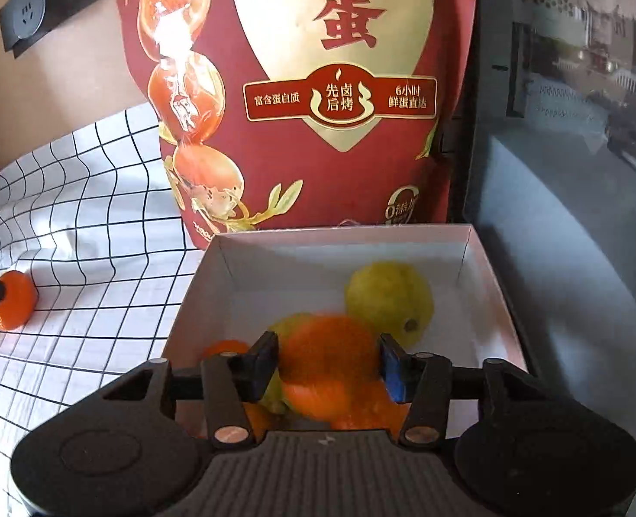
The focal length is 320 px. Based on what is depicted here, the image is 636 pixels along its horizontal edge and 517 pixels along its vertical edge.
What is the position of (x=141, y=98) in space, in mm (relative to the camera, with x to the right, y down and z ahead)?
(-190, -172, 277)

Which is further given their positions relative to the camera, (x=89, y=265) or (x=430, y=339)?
(x=89, y=265)

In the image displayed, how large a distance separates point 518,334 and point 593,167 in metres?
0.130

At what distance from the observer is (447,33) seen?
143 mm

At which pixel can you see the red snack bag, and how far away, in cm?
(324, 102), 17.6 cm

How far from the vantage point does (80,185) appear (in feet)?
1.071

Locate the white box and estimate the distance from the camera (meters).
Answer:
(488, 271), 0.185 meters

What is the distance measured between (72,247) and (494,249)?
439 millimetres

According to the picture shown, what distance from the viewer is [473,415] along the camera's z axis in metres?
0.158

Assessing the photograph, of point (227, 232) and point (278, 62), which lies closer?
point (278, 62)

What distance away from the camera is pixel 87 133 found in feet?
0.964

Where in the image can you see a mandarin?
(330, 357)

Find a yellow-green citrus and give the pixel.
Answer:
[389, 301]

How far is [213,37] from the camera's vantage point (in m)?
0.161

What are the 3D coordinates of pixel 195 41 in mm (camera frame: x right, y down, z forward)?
(-80, -141, 164)

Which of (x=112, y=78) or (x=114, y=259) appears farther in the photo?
(x=114, y=259)

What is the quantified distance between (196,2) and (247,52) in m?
0.055

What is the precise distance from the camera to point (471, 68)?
19.1 centimetres

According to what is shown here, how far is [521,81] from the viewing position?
0.196 meters

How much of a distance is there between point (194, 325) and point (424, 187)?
0.597ft

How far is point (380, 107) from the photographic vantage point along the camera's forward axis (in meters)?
0.172
